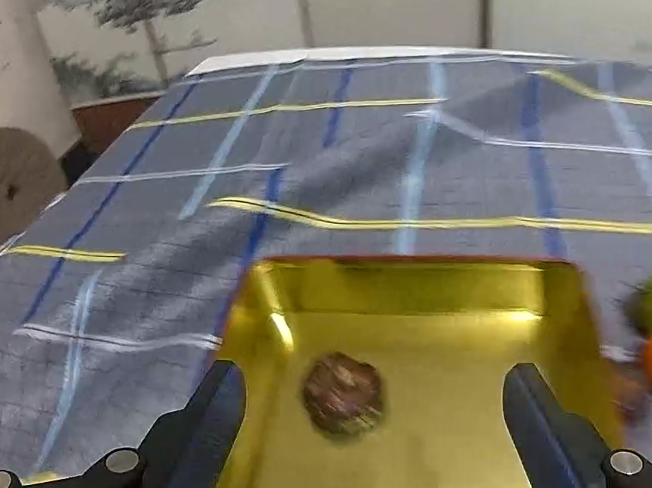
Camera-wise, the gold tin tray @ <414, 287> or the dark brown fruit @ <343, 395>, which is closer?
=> The dark brown fruit is closer to the camera.
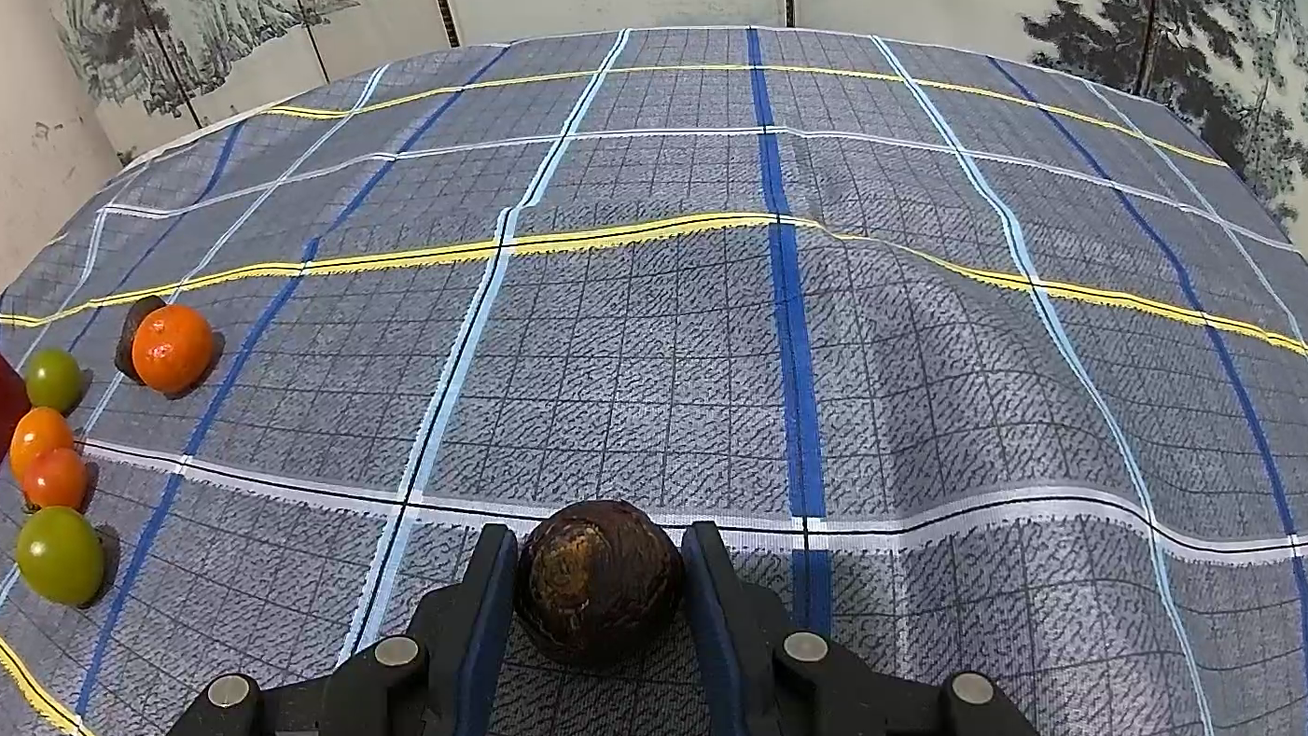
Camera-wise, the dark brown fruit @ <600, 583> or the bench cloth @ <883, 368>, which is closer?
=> The dark brown fruit is closer to the camera.
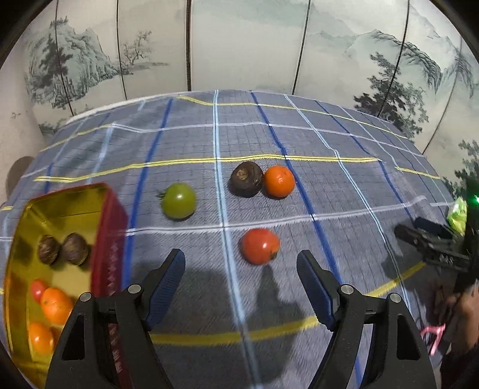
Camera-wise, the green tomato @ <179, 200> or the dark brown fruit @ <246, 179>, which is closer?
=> The green tomato is closer to the camera.
